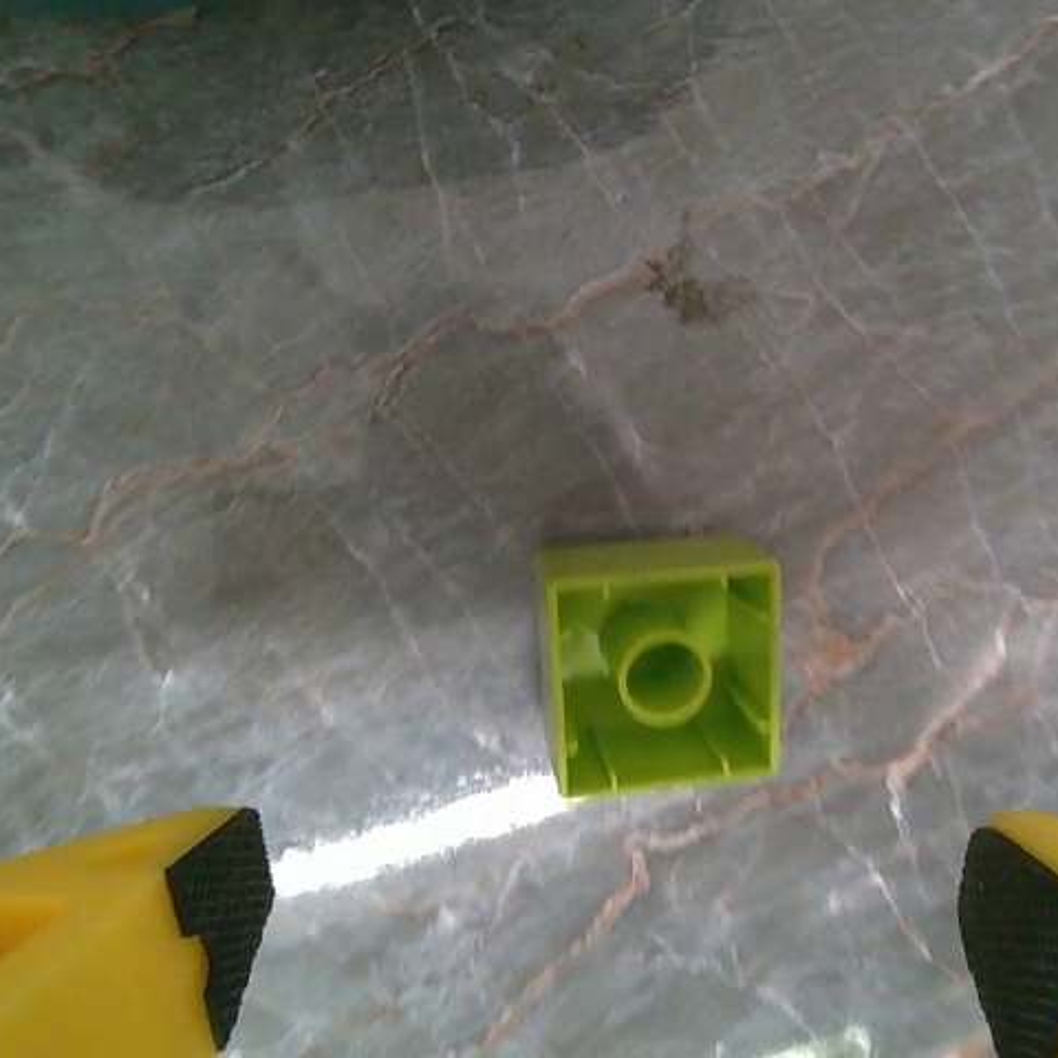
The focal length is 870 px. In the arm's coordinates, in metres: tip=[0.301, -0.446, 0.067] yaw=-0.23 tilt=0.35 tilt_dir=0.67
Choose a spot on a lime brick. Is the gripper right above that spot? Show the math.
Lime brick: pixel (660, 668)
Going straight down, the gripper lands at: (570, 741)
Offset right in the image ≈ 0.013 m
Offset up in the image ≈ 0.008 m
Image right, in the arm's axes = (cos(yaw), sin(yaw)) = (cos(-0.23), sin(-0.23)) = (0.974, -0.228)
Image up, in the arm's axes = (-sin(yaw), cos(yaw)) = (0.228, 0.974)
Move = offset right × image right + offset up × image up = 0.013 × (0.974, -0.228) + 0.008 × (0.228, 0.974) = (0.014, 0.005) m
New position = tip + move = (0.301, -0.446) + (0.014, 0.005) = (0.315, -0.441) m
Distance to move = √(0.014² + 0.005²) = 0.015 m
Lined up (within 0.02 m)? 0.015 < 0.02, so yes
